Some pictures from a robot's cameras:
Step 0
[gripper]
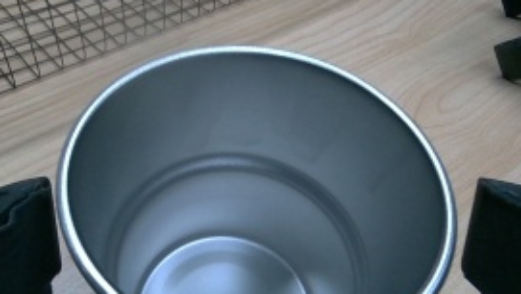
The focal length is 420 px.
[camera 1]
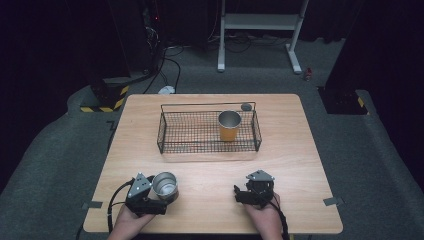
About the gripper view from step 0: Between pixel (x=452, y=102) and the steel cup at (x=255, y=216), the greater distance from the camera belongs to pixel (x=452, y=102).
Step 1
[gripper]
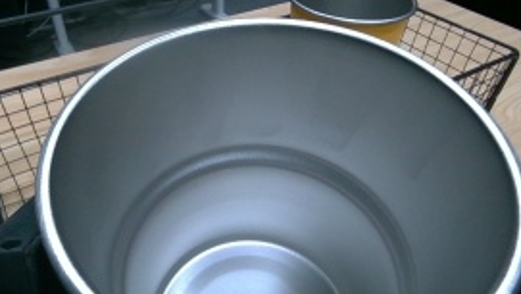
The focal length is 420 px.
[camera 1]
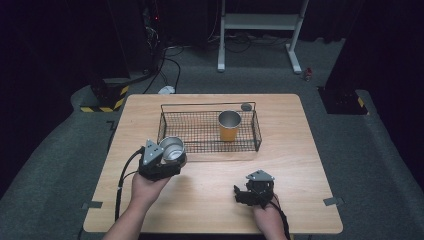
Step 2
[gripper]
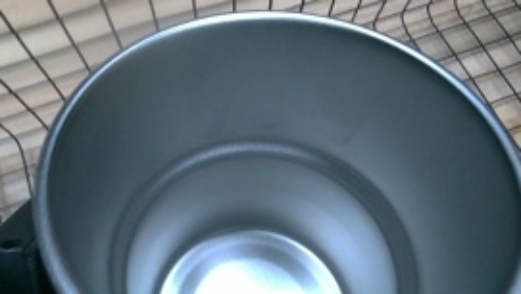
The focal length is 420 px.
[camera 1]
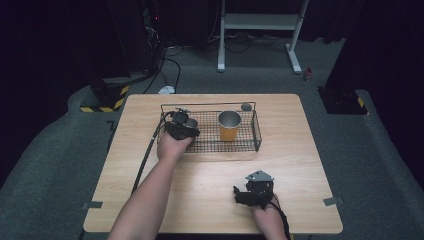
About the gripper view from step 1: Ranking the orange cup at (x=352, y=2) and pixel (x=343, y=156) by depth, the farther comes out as the orange cup at (x=352, y=2).
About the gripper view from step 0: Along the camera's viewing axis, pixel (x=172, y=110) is 10.8 cm out.
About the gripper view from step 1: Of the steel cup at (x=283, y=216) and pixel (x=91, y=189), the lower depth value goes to pixel (x=91, y=189).
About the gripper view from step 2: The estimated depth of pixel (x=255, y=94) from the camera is 9.4 cm.
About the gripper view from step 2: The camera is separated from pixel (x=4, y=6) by 18.3 cm.
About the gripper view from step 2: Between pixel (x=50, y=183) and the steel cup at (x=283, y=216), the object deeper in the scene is the steel cup at (x=283, y=216).
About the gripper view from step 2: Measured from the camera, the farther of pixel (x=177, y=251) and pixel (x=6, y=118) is pixel (x=6, y=118).
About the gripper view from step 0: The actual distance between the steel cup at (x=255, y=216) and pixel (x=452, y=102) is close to 16.3 cm.
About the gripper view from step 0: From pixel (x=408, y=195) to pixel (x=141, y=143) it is 6.6 cm.
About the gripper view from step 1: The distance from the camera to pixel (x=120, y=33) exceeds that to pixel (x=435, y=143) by 177.2 cm.
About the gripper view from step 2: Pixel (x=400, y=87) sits 8.3 cm from the camera.
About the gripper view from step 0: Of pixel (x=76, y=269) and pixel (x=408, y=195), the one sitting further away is pixel (x=76, y=269).
